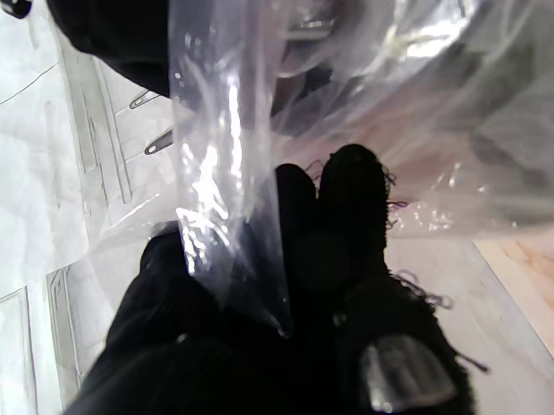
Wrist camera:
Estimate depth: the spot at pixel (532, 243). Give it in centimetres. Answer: 31.1
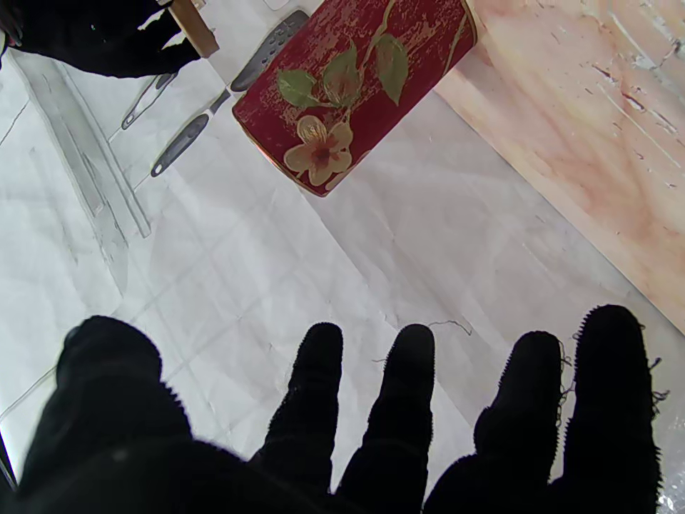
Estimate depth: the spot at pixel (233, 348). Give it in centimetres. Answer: 57.1
